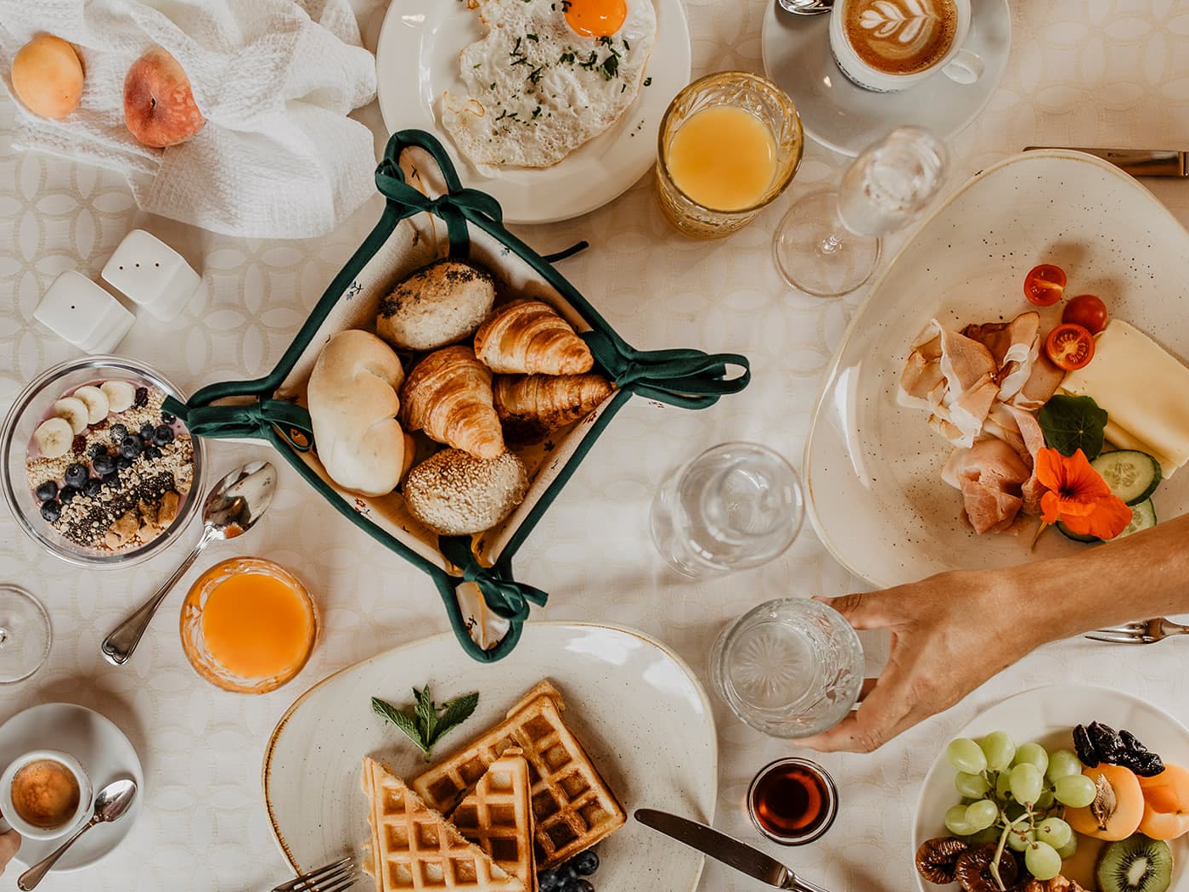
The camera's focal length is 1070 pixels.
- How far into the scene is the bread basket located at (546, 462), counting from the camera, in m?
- approximately 0.647 metres
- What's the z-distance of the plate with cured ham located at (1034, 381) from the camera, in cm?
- approximately 73.6 centimetres
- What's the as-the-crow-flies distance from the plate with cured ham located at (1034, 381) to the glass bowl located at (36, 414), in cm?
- approximately 70.5 centimetres
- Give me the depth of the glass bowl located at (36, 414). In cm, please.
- approximately 77.6 centimetres
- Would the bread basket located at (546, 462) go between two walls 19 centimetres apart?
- no
